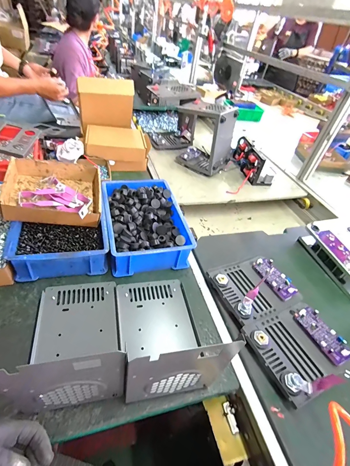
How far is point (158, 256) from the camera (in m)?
0.624
